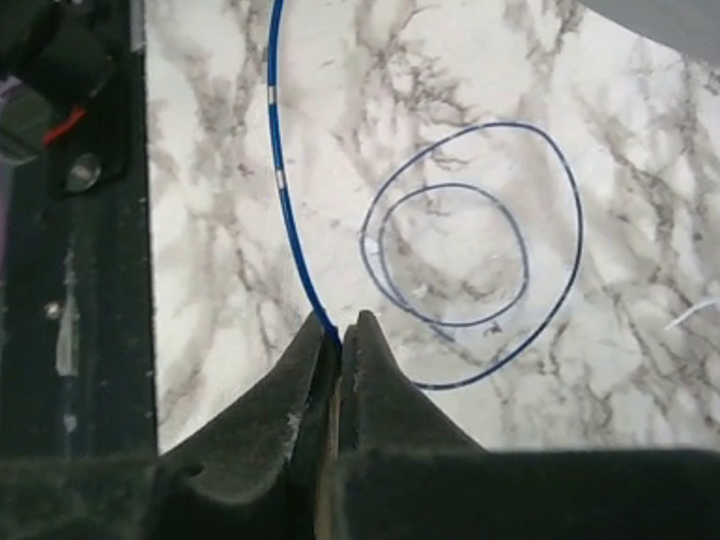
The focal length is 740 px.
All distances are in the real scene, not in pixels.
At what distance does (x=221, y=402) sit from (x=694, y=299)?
0.261 meters

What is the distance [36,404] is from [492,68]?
361 millimetres

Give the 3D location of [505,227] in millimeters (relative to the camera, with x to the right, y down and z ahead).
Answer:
(78, -23, 388)

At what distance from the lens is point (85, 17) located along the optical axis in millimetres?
579

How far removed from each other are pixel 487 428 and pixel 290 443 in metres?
0.293

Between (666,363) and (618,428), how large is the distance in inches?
1.47

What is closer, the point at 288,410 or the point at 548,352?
the point at 288,410

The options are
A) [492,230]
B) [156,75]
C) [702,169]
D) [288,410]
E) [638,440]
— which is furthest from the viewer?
[156,75]

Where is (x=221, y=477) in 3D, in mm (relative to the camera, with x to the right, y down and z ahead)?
(-13, 20, 71)

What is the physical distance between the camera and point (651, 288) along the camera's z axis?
347 millimetres

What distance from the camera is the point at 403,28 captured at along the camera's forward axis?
0.460 meters

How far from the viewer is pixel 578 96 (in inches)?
15.47

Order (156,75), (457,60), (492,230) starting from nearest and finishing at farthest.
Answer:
(492,230) < (457,60) < (156,75)

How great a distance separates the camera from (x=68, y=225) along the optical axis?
530 millimetres

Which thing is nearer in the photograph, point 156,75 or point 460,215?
point 460,215

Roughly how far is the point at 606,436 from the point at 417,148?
19.0 centimetres

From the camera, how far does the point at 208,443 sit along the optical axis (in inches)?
3.24

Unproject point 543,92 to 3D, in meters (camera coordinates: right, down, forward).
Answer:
(0.103, -0.100, 0.403)

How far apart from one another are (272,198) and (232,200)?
30 mm

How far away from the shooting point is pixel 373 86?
45.6cm

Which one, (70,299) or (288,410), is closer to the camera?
(288,410)

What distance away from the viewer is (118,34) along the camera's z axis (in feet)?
1.869

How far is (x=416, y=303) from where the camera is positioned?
39.7cm
